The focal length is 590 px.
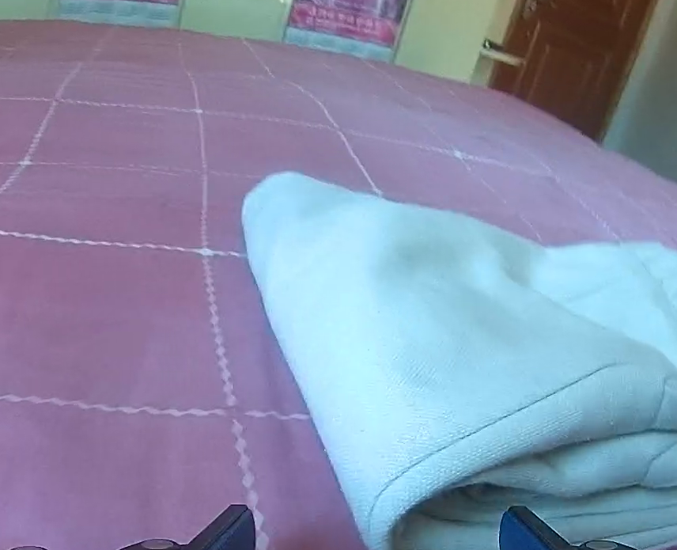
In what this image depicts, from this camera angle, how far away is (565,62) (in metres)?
2.806

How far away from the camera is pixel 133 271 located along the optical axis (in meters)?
0.341

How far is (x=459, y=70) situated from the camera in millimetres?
2223

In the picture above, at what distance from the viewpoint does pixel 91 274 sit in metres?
0.327

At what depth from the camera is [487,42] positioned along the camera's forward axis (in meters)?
2.430

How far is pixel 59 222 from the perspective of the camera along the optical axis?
37.4 centimetres

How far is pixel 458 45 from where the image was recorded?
7.096 feet

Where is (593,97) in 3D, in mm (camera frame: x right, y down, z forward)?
(1358, -1017, 2974)

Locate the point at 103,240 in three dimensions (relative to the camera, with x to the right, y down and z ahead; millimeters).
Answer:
(-151, -26, 365)

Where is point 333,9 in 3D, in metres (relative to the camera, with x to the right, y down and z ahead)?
(-0.030, -0.932, 1.943)

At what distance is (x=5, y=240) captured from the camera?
340 millimetres

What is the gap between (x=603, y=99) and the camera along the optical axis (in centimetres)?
299.9
